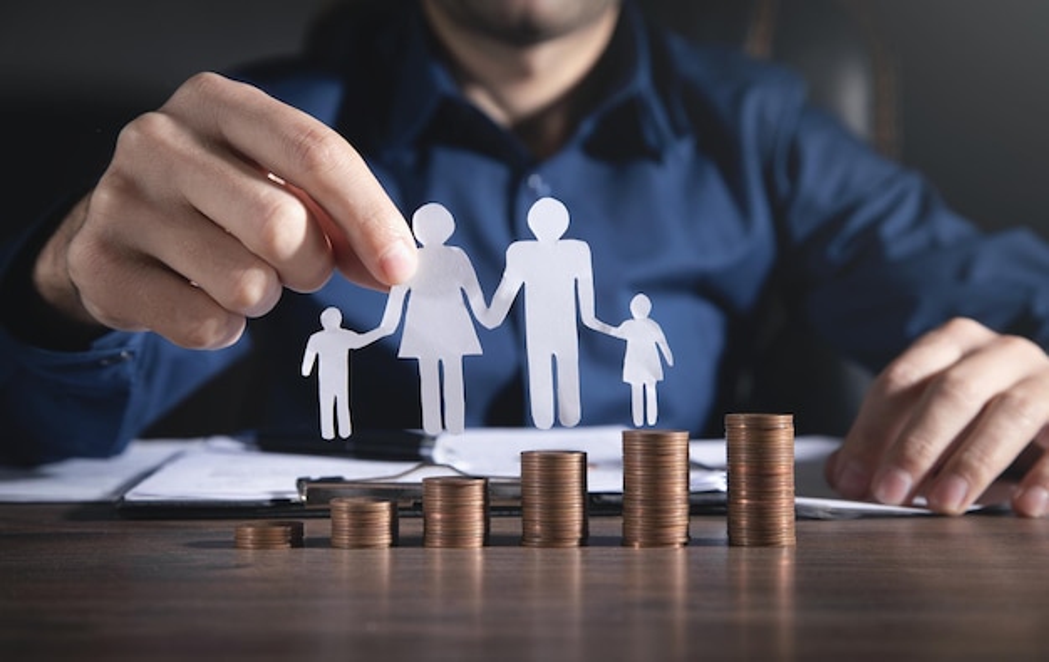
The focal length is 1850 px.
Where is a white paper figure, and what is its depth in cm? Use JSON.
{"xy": [438, 319], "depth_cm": 52.2}
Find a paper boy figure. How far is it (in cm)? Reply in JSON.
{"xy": [334, 369], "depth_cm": 52.9}
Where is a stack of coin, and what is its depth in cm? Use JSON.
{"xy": [761, 480], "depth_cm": 50.9}
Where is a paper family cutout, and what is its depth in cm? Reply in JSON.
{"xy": [456, 336], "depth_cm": 52.3}
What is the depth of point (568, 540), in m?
0.508
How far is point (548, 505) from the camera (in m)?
0.509
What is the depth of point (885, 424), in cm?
60.0
